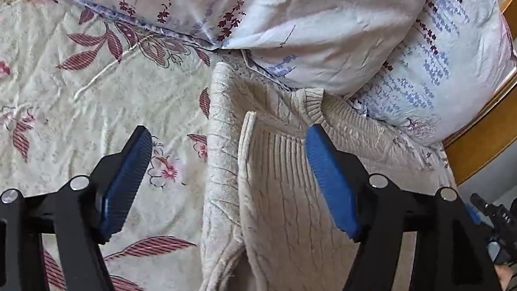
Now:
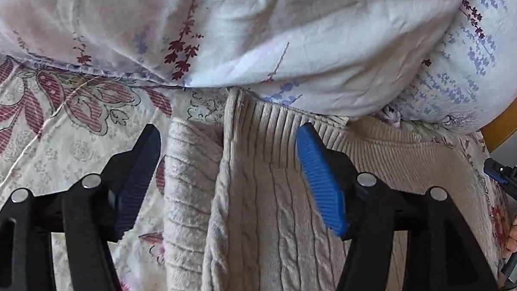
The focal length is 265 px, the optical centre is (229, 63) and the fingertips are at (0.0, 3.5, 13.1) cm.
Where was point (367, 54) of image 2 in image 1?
[341, 39]
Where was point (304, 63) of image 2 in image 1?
[302, 38]
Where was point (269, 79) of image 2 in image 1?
[280, 46]
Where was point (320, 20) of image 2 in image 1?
[313, 14]
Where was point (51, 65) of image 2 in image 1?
[123, 20]
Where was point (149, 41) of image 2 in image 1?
[215, 8]
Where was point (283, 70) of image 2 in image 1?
[289, 42]
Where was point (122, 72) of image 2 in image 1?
[180, 31]
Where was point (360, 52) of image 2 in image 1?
[337, 36]
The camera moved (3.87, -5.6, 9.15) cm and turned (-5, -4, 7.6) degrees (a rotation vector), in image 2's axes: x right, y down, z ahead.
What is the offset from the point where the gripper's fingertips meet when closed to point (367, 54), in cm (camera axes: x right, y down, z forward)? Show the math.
Same point in image 1: (341, 39)
Lens distortion: significant, but it mostly cancels in the depth
Corrected for the turn = (341, 39) rotated by (5, 4, -7.6) degrees = (359, -2)
Shift in y = -2 - 54 = -56 px
Pixels from centre = -2 - 63 = -65 px
Depth = (focal length × move down - pixels from centre × move ahead) / shift = (265 × (-5.6) - (-65) × 9.15) / (-56) = (-1484 - (-594.75)) / (-56) = -889.25 / (-56) = 15.9 cm
Right of the camera ≈ 9.2 cm
Down from the camera ≈ -0.6 cm
From the fingertips = (right, down, depth) - fingertips = (9.2, -0.6, 15.9) - (0.0, 3.5, 13.1) = (9.2, -4.1, 2.8) cm
Would closing now pinch that exact spot? no
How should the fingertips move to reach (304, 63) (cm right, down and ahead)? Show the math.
Same point in image 1: (302, 38)
Lens distortion: small
Corrected for the turn = (302, 38) rotated by (5, 4, -7.6) degrees = (318, 3)
Shift in y = 3 - 63 = -60 px
Pixels from centre = 3 - 63 = -60 px
Depth = (focal length × move down - pixels from centre × move ahead) / shift = (265 × (-5.6) - (-60) × 9.15) / (-60) = (-1484 - (-549)) / (-60) = -935 / (-60) = 15.6 cm
Right of the camera = (x - centre x) × depth / focal length = (304 - 229) × 15.6 / 265 = 4.4 cm
Down from the camera = (y - centre y) × depth / focal length = (63 - 63) × 15.6 / 265 = 0.0 cm
From the fingertips = (right, down, depth) - fingertips = (4.4, 0.0, 15.6) - (0.0, 3.5, 13.1) = (4.4, -3.5, 2.5) cm
Would closing now pinch that exact spot? no
